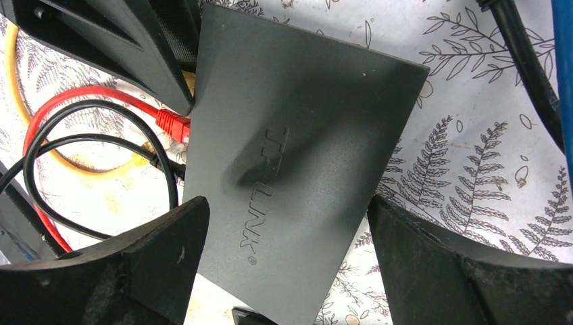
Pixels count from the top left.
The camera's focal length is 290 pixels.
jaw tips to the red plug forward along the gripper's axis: 0.047 meters.
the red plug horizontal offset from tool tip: Left by 0.068 meters.
